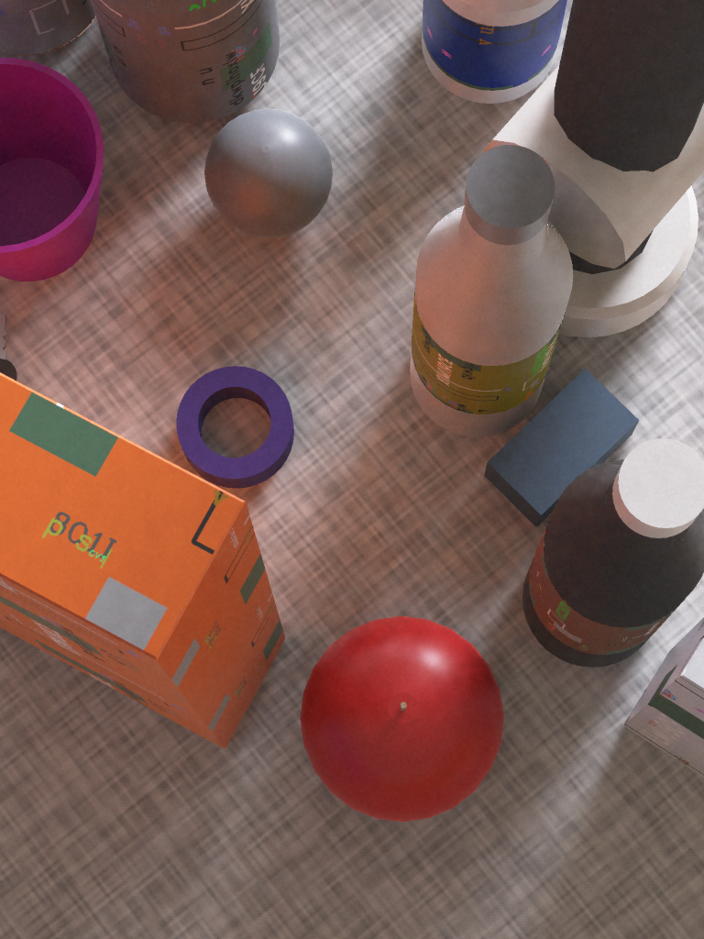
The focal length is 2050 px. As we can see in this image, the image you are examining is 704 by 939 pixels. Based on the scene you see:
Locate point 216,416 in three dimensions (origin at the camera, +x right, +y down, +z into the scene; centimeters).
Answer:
(-6.0, -2.4, 91.3)

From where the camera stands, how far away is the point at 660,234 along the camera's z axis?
2.932 ft

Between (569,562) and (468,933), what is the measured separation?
0.20m

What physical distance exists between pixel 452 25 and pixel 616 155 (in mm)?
153

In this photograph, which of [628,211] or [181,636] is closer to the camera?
[181,636]

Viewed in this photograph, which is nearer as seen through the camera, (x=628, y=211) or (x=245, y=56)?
(x=628, y=211)

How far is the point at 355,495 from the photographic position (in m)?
0.91

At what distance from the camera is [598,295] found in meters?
0.89

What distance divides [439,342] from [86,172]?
21.0 cm

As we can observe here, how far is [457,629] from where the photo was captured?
89.1 cm

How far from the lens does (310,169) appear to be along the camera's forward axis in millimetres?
888

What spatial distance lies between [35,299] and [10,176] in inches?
2.32

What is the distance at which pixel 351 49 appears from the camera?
0.95 meters

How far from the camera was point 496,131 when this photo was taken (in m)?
0.94

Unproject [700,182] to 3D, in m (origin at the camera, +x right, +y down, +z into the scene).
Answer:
(0.159, -0.131, 0.936)

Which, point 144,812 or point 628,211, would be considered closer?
point 628,211

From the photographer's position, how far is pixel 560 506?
75.6 centimetres
